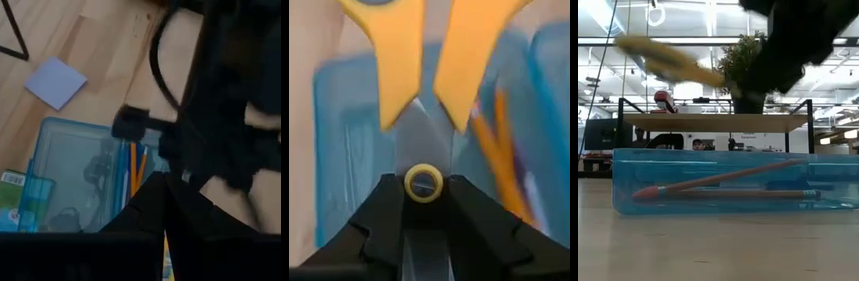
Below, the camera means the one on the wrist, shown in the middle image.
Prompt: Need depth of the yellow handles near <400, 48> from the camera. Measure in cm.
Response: 9.7

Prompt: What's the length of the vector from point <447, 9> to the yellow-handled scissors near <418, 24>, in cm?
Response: 17.9

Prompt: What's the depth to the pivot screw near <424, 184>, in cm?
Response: 9.7

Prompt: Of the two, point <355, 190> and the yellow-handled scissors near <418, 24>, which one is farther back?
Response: point <355, 190>

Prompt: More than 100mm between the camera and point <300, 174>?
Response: Yes.

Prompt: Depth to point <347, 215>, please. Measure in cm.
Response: 21.0

